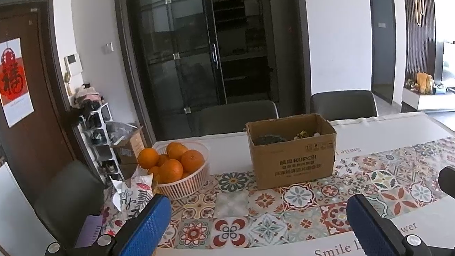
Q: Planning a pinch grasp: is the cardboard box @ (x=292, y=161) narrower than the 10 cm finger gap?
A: no
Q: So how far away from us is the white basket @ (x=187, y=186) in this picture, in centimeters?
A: Close to 58.0 cm.
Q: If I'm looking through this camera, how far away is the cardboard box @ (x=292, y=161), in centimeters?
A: Approximately 56.6 cm.
